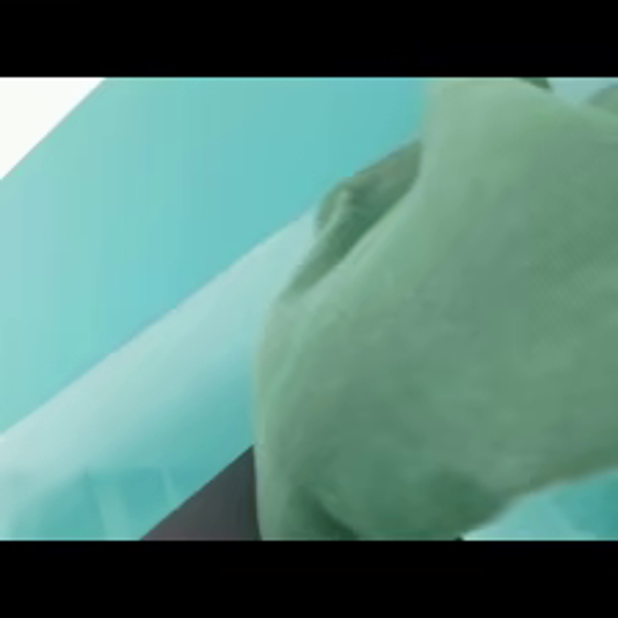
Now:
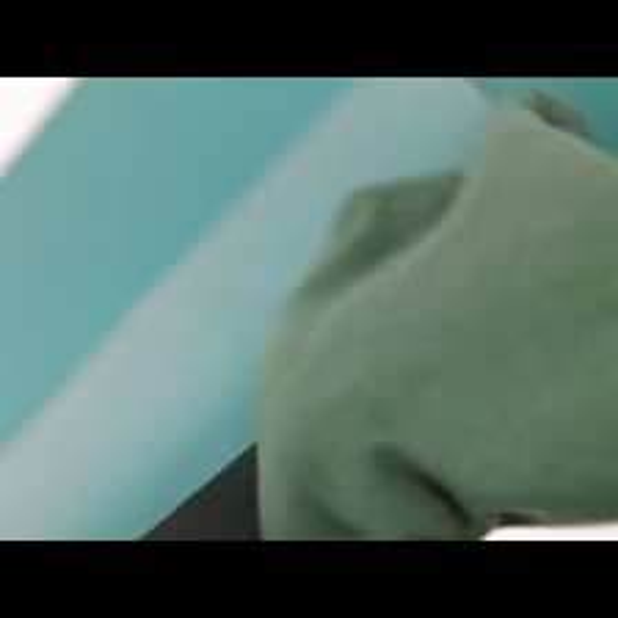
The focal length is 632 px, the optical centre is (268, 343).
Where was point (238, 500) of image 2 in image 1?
on the gripper
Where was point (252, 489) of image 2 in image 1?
on the gripper
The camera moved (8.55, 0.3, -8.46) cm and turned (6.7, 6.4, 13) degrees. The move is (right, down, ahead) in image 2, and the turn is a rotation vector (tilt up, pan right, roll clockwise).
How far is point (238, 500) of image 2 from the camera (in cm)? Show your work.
Match in image 1: it moves with the camera, so can't triangulate
Depth ≈ 11.7 cm
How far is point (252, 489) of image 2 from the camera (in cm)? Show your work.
Match in image 1: it moves with the camera, so can't triangulate
Depth ≈ 12.3 cm
